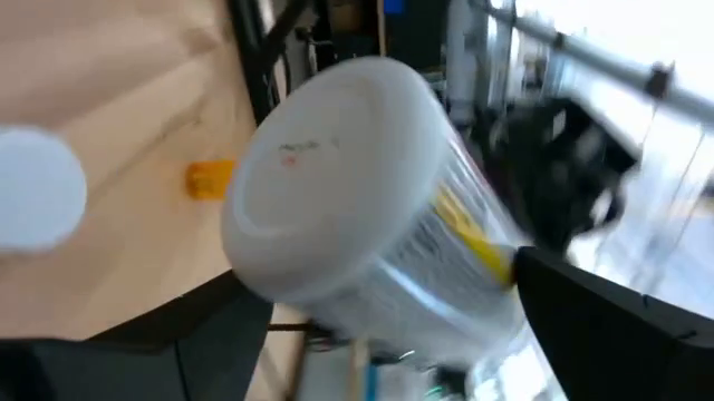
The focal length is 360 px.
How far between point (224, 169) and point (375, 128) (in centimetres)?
30.1

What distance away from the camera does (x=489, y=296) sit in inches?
3.85

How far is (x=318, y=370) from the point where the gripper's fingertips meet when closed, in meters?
0.640

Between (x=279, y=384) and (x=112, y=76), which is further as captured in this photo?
(x=279, y=384)

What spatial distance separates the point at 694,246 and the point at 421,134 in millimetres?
3158

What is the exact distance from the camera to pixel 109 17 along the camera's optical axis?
0.234 metres

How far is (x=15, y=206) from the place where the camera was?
0.336 feet

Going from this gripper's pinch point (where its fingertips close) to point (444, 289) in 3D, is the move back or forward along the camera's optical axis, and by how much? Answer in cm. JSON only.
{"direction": "back", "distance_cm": 2.3}

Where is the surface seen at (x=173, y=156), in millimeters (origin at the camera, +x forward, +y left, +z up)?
(304, 157, 39)

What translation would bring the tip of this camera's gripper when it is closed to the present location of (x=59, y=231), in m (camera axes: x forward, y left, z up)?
(0.005, 0.106, 0.009)

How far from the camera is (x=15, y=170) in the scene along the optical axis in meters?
0.102

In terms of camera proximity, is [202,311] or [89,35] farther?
[89,35]

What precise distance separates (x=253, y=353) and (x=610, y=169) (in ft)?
0.651

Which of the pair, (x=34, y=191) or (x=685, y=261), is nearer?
(x=34, y=191)

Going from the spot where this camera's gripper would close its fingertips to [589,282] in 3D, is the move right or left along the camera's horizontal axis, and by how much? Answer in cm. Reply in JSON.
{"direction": "right", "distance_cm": 4.1}

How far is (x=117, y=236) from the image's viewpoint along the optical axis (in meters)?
0.243

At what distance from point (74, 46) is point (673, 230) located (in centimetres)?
321.1

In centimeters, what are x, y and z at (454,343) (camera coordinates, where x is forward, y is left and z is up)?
(10.0, -2.7, -3.9)

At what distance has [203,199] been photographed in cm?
35.0

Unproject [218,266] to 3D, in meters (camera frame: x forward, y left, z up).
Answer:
(0.382, 0.149, -0.068)

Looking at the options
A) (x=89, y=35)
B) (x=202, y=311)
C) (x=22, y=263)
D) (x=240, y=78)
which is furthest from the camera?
(x=240, y=78)

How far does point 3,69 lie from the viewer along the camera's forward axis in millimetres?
173

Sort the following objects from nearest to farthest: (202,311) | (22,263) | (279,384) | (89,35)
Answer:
(202,311) → (22,263) → (89,35) → (279,384)

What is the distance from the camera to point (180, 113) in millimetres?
312

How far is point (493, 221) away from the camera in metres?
0.097

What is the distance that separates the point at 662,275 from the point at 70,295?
3277 millimetres

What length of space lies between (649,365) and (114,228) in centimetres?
28.0
